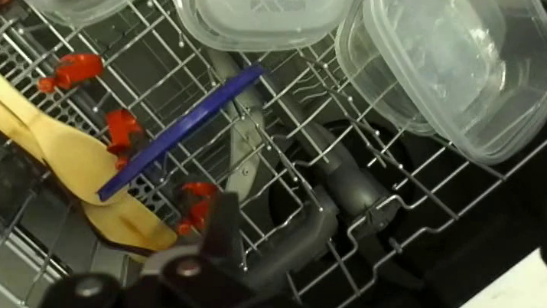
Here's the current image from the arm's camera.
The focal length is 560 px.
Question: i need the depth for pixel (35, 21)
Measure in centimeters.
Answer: about 54.0 cm

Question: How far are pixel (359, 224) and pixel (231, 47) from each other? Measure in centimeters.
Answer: about 22.2 cm

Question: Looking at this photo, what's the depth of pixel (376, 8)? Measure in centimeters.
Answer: about 45.8 cm

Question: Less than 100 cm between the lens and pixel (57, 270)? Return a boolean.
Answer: true

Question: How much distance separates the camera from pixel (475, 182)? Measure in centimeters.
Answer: about 55.6 cm

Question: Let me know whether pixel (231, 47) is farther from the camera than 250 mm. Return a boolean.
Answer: true

